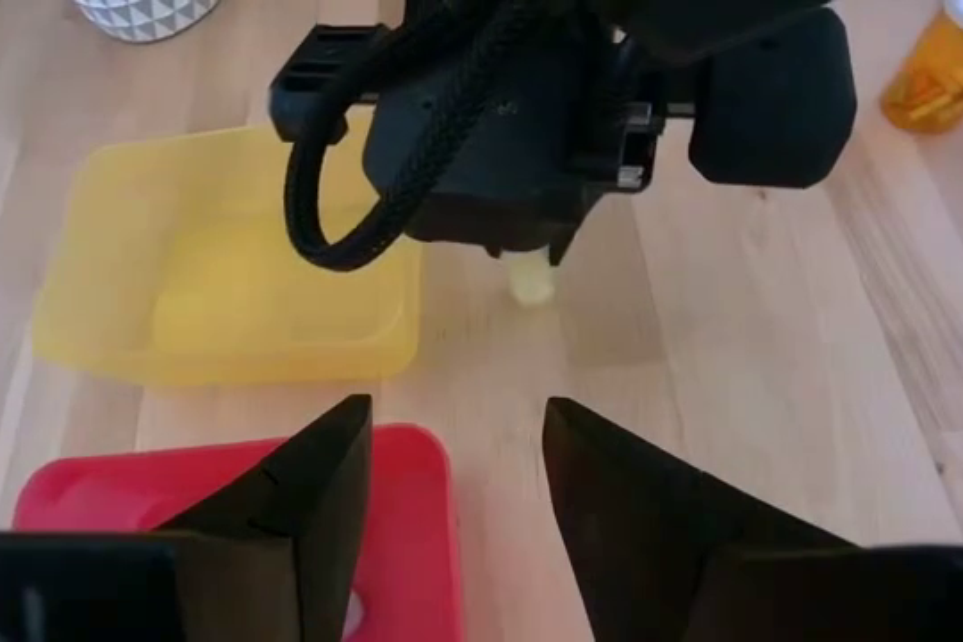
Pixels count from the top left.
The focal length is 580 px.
> Give the two-axis move, ignoring depth, that centers the gripper on the bottle seen at column 933, row 82. (in inches) Tell me briefly.
Shift 9.6 inches to the right and 2.8 inches up.
> how far is the bottle seen at column 933, row 82 in front of gripper along the direction its pointing
(in inches) Tell me briefly.
8.1 inches or so.
